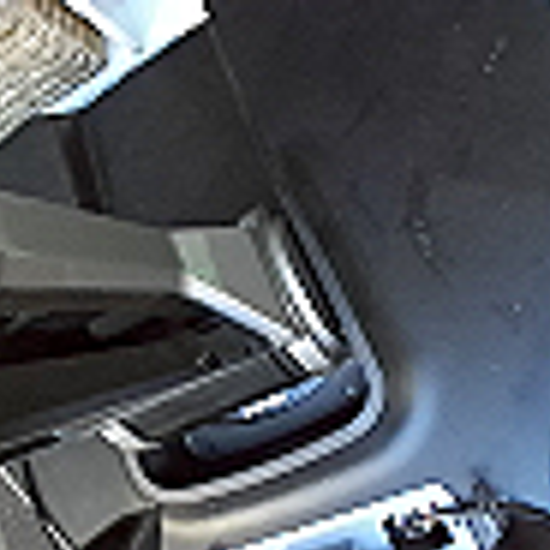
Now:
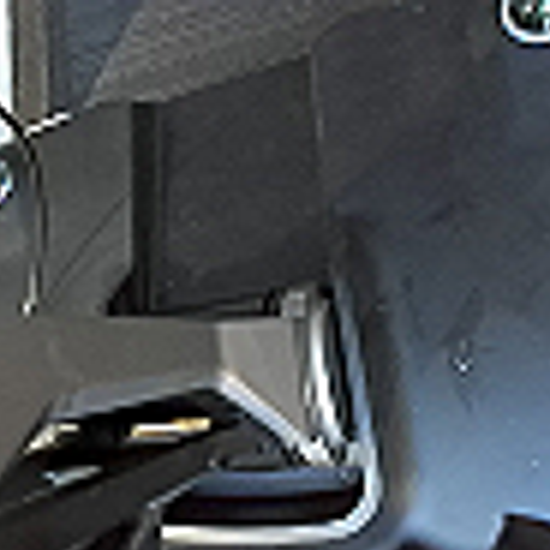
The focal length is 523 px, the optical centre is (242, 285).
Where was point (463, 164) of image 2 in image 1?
[370, 63]
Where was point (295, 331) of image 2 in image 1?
[253, 239]
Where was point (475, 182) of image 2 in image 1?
[385, 75]
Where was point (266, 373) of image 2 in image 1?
[233, 276]
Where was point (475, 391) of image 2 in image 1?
[443, 262]
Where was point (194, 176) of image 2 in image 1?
[130, 163]
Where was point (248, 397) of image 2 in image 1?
[219, 298]
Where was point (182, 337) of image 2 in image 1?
[130, 234]
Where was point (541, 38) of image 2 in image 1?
out of view
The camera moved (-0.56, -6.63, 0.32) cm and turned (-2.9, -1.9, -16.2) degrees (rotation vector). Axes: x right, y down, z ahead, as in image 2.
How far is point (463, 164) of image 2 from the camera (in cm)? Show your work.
Same point in image 1: (370, 63)
Lens distortion: small
Corrected for the turn = (370, 63) rotated by (2.9, 1.9, 16.2) degrees = (454, 78)
Parallax in y = 78 − 164 = -86 px
Pixels from centre = 78 − 285 = -207 px
Depth = (focal length × move down − pixels from centre × move ahead) ÷ parallax = (523 × (-6.63) − (-207) × 0.32) ÷ (-86) = (-3467.49 − (-66.24)) ÷ (-86) = -3401.25 ÷ (-86) = 39.5 cm
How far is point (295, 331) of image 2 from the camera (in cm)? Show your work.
Same point in image 1: (253, 239)
Lens distortion: small
Corrected for the turn = (253, 239) rotated by (2.9, 1.9, 16.2) degrees = (286, 220)
Parallax in y = 220 − 331 = -111 px
Pixels from centre = 220 − 285 = -65 px
Depth = (focal length × move down − pixels from centre × move ahead) ÷ parallax = (523 × (-6.63) − (-65) × 0.32) ÷ (-111) = (-3467.49 − (-20.8)) ÷ (-111) = -3446.69 ÷ (-111) = 31.1 cm
